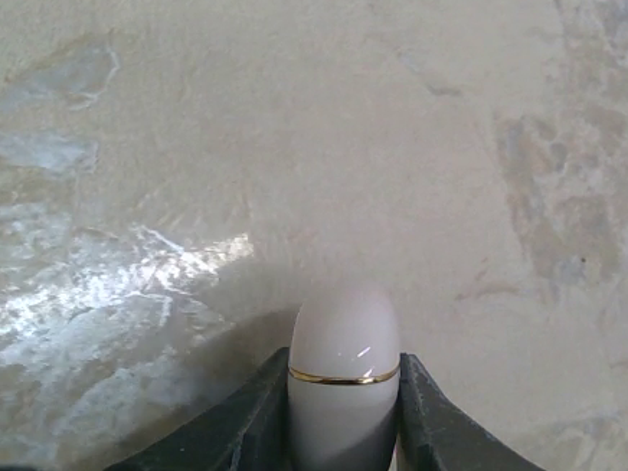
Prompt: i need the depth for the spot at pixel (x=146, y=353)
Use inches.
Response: It's roughly 5.5 inches from the lens.

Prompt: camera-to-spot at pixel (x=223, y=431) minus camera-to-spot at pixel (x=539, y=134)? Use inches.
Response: Roughly -6.1 inches.

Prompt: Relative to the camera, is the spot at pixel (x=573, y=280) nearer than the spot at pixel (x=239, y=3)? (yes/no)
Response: no

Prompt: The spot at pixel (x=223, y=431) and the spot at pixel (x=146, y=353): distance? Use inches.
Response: Around 2.3 inches.

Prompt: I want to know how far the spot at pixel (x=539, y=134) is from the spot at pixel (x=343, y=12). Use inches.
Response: I get 4.1 inches.

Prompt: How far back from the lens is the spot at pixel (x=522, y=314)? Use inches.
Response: About 8.3 inches.

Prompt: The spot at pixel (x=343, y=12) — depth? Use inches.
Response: Around 7.9 inches.

